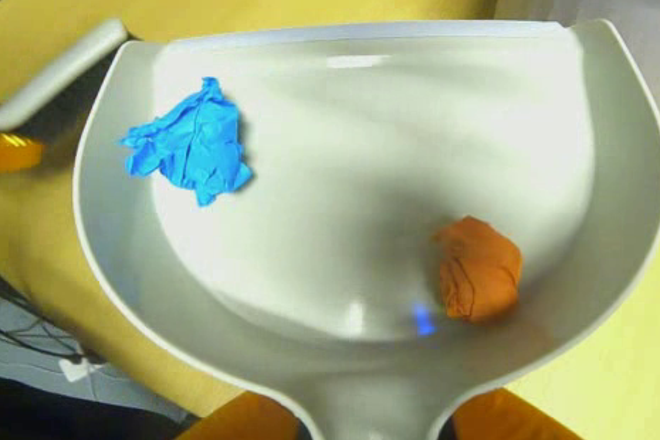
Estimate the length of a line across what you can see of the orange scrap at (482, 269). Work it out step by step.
Physical size ≈ 3.0 cm
Edges: (436, 272), (523, 267)
Apparent size = √((523 - 436)² + (272 - 267)²) = 87 px
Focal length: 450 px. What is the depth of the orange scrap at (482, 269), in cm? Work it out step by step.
Distance = focal length × physical size / apparent size = 450 × 3.0 / 87 = 15.5 cm
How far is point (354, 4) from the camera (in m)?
0.286
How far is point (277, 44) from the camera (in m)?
0.175
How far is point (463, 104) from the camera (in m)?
0.171
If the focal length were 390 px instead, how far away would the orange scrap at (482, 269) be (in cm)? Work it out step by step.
Distance = focal length × physical size / apparent size = 390 × 3.0 / 87 = 13.4 cm
